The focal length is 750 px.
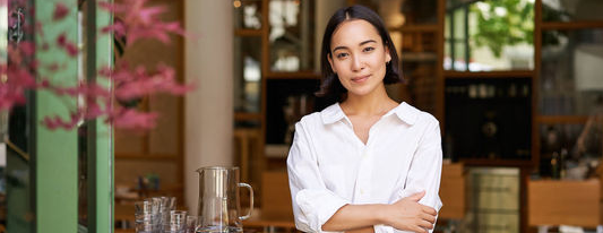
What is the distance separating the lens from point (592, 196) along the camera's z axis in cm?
576

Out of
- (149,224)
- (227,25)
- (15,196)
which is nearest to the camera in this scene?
(15,196)

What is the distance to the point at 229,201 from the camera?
2723mm

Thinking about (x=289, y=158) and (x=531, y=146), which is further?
(x=531, y=146)

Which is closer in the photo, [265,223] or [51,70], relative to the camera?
[51,70]

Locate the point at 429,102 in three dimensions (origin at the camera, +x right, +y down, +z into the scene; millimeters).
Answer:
(1453, -161, 8497)

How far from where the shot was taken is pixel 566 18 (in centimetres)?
807

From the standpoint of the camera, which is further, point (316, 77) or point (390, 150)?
point (316, 77)

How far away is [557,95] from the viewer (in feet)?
26.6

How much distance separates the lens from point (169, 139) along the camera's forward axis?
28.8 feet

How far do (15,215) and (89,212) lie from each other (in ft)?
1.40

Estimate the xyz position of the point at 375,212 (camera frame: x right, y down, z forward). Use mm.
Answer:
(206, 268, 2092)

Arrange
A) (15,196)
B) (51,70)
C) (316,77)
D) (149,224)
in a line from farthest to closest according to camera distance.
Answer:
1. (316,77)
2. (149,224)
3. (15,196)
4. (51,70)

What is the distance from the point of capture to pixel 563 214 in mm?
5794

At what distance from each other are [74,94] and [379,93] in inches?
53.4

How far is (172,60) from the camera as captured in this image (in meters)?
8.72

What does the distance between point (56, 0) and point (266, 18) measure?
21.4ft

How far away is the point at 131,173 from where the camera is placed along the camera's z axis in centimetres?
885

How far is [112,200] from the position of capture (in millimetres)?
2453

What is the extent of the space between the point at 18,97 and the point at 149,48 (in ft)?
25.7

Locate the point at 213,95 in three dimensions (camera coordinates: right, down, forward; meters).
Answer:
(-0.82, -0.19, 6.97)

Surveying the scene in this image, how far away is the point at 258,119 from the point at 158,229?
5488 millimetres

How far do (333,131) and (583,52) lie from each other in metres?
6.57
